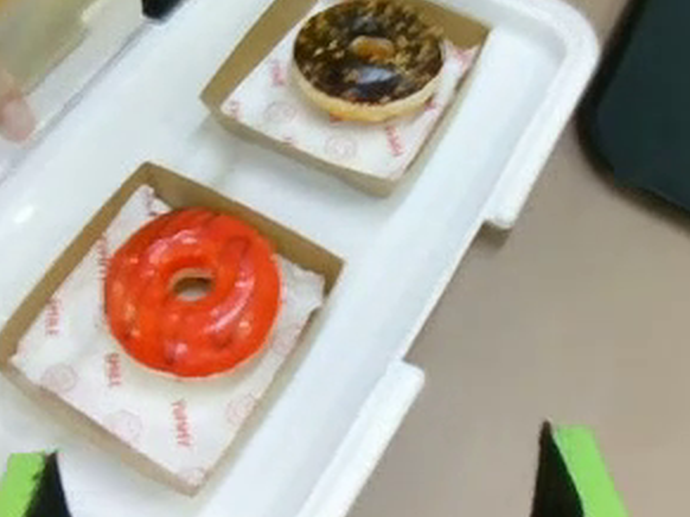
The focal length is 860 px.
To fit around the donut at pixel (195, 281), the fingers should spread 3.4 inches.
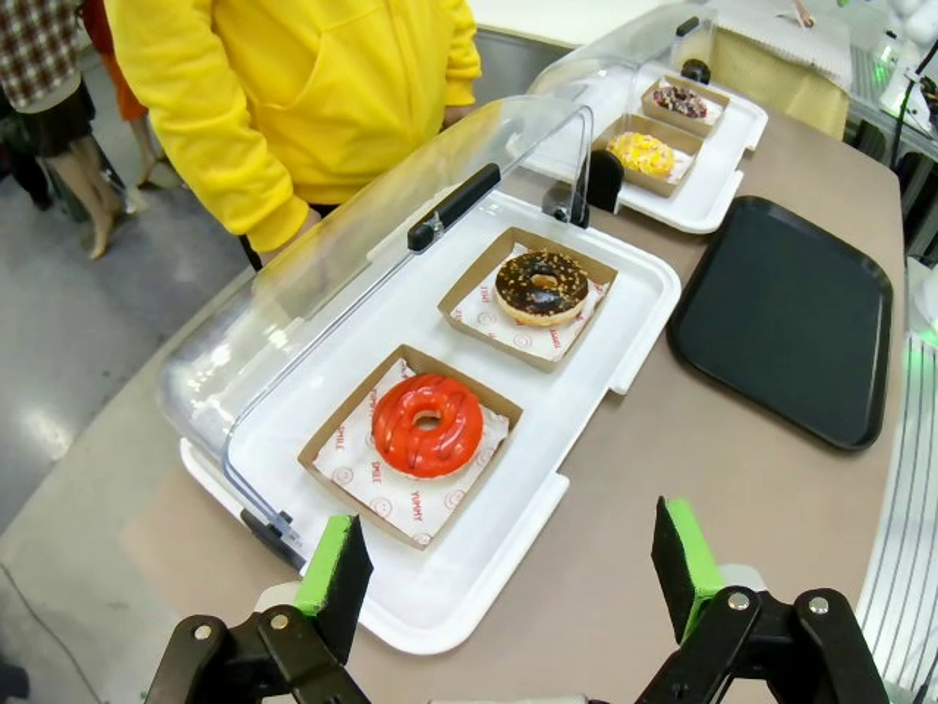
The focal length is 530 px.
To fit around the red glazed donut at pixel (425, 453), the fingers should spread 3.5 inches.
